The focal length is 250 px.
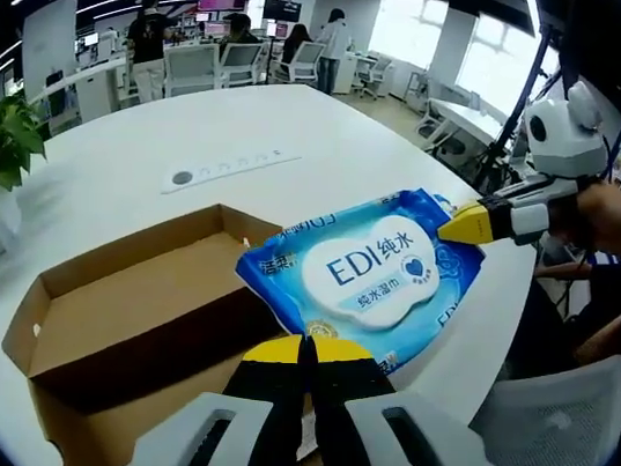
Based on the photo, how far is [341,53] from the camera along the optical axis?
286.6 cm

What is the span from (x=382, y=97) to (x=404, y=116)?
983 millimetres

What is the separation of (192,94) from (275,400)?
3.283ft

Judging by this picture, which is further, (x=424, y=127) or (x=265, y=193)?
(x=424, y=127)

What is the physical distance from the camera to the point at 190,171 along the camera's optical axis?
1.385 feet

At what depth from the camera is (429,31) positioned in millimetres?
3113

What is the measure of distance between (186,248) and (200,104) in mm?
624

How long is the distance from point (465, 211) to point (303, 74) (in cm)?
313.7

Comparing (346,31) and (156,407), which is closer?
(156,407)

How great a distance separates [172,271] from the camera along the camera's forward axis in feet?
0.77

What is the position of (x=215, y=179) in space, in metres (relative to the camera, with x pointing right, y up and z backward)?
(-0.175, 0.097, -0.419)

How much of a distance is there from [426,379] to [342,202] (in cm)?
32.1

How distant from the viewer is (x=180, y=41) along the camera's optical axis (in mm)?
3329

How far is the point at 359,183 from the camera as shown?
0.49 meters

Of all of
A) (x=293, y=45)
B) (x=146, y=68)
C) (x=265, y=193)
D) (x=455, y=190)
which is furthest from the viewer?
(x=293, y=45)

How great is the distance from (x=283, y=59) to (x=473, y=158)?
2491 millimetres

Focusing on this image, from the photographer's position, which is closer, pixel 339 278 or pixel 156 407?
pixel 339 278

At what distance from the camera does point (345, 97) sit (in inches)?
143.51

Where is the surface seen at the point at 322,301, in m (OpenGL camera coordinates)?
(0.006, -0.037, -0.129)

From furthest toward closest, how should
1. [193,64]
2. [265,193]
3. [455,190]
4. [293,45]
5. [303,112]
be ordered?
[293,45]
[193,64]
[303,112]
[455,190]
[265,193]

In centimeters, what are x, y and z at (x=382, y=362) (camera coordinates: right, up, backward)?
(3.8, -6.9, -11.4)

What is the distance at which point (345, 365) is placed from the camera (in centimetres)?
8.1

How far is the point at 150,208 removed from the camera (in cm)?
34.3
